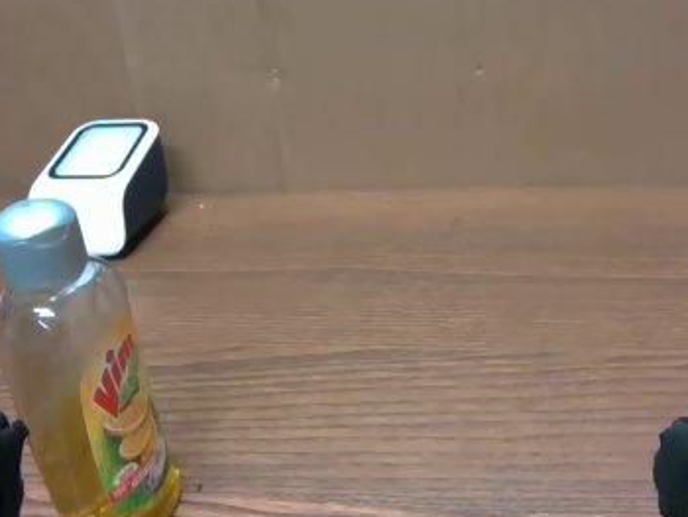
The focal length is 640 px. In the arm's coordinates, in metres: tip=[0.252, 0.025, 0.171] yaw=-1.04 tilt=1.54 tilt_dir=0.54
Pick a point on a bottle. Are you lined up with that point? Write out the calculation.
Bottle: at (69, 352)
Going straight down, the gripper lands: below the image
Gap right in the image ~ -0.118 m
Gap up in the image ~ 0.126 m
Image right, in the arm's axes = (cos(yaw), sin(yaw)) = (cos(-1.04), sin(-1.04)) = (0.506, -0.862)
Image up, in the arm's axes = (-sin(yaw), cos(yaw)) = (0.862, 0.506)
Move = gap right * image right + gap up * image up = -0.118 * (0.506, -0.862) + 0.126 * (0.862, 0.506) = (0.049, 0.165) m
Target = tip + move = (0.252, 0.025) + (0.049, 0.165) = (0.301, 0.190) m
Length of the move = sqrt(0.049**2 + 0.165**2) = 0.172 m
Lined up (within 0.02 m)? 0.172 >= 0.02, so no
